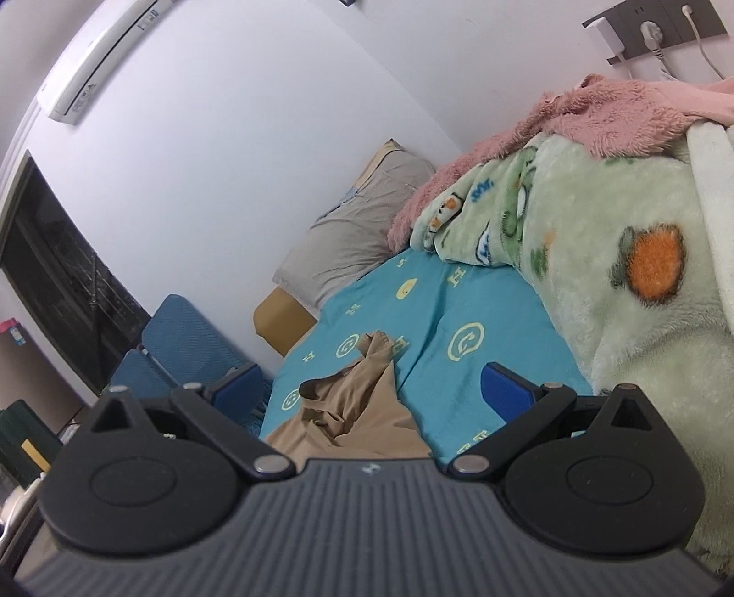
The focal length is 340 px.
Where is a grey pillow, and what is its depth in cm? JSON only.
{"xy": [353, 239], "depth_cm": 111.3}
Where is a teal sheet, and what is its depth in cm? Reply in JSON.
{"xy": [458, 321], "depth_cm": 55.4}
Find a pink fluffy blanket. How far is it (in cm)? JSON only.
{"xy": [596, 120], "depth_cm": 27.4}
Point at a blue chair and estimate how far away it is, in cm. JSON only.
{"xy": [183, 348], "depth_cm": 135.7}
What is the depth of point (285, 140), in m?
1.217
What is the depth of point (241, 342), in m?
1.420
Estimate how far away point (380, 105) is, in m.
1.211
